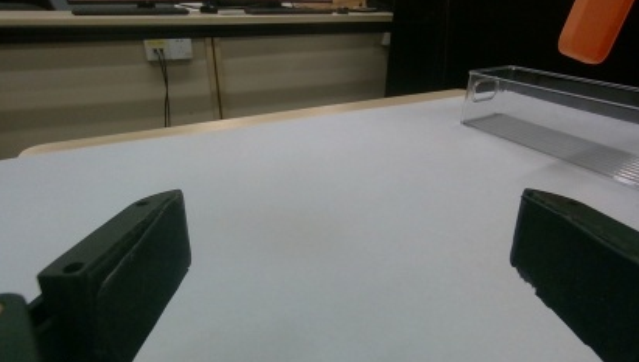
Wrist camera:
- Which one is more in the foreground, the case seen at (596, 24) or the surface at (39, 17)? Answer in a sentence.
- Between the case seen at (596, 24) and the surface at (39, 17), the lens is nearest to the case seen at (596, 24).
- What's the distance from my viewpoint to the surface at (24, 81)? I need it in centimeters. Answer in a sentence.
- The camera sees the surface at (24, 81) at a depth of 112.1 cm.
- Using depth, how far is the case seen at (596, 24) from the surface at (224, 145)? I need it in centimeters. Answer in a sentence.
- The estimated distance from the surface at (224, 145) to the case seen at (596, 24) is 39.9 cm.
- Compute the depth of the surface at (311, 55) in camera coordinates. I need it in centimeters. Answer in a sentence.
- Seen from the camera, the surface at (311, 55) lies at a depth of 163.0 cm.
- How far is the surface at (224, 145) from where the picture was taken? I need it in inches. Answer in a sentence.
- The distance between the lens and the surface at (224, 145) is 15.6 in.
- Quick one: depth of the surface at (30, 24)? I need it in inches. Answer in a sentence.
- The surface at (30, 24) appears at a camera distance of 42.0 in.
